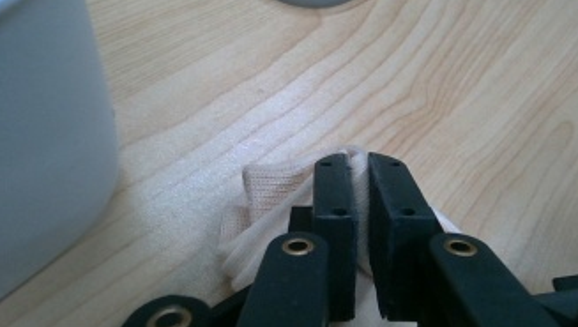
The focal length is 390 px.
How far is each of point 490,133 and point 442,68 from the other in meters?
0.04

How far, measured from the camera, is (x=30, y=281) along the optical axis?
0.10 m

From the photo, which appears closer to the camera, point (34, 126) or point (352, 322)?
point (34, 126)

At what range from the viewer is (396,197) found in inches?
3.11

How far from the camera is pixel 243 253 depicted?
0.10 m

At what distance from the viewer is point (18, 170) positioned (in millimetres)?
70

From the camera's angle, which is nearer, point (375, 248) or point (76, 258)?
point (375, 248)

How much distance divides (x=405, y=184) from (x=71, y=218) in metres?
0.08

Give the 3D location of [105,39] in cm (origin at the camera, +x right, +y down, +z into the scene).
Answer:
(-6.9, -4.7, 15.1)

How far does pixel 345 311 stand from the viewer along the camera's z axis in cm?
7.7

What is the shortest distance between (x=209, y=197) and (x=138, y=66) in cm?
6.0

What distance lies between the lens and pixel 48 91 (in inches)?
2.58

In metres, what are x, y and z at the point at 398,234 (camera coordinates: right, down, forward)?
(0.021, 0.014, 0.073)

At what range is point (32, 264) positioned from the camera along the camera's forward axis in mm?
97

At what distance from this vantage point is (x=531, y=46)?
20.8cm

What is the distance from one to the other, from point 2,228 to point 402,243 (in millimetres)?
78

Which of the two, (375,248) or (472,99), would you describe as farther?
(472,99)

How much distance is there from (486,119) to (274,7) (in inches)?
4.38

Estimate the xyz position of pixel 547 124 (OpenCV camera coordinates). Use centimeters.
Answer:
(12.5, -1.9, 17.6)

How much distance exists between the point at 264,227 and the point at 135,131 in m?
0.06

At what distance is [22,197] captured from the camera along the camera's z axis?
7.6cm

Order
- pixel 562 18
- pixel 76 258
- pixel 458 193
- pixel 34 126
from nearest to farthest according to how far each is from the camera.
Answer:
pixel 34 126 < pixel 76 258 < pixel 458 193 < pixel 562 18

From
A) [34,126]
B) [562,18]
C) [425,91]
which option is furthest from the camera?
[562,18]
